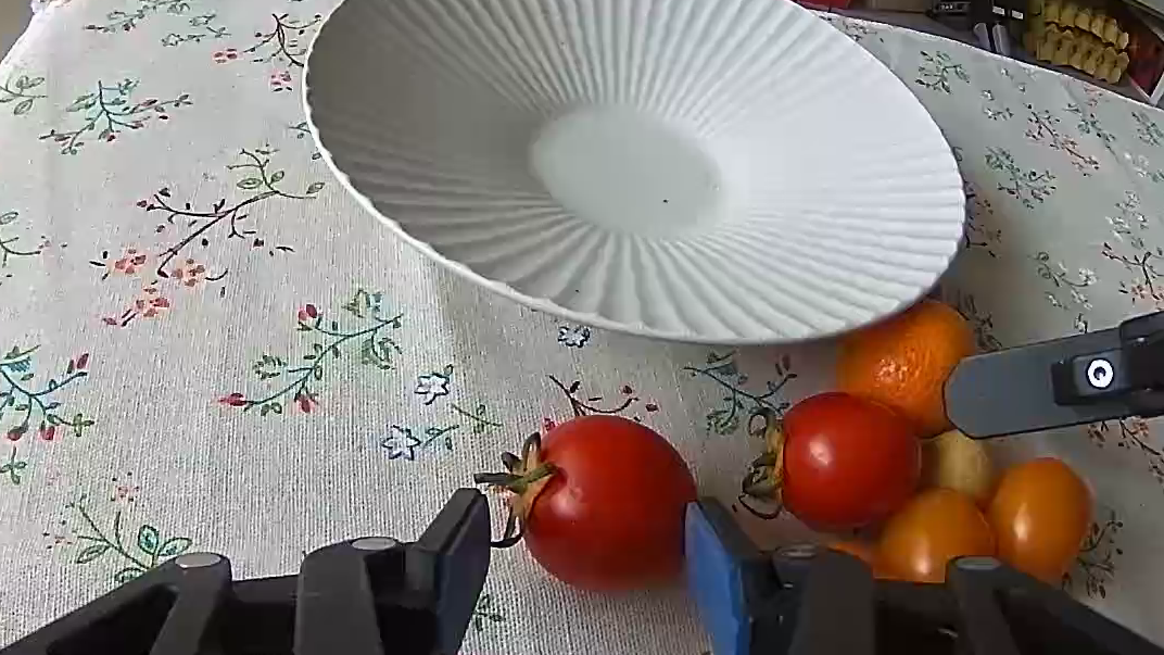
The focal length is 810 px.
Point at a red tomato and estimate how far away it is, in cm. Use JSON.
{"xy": [601, 491], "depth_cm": 15.8}
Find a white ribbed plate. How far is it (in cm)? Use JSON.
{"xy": [624, 138], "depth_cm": 27.8}
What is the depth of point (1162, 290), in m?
0.308
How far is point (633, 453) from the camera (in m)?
0.164
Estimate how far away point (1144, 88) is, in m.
1.415
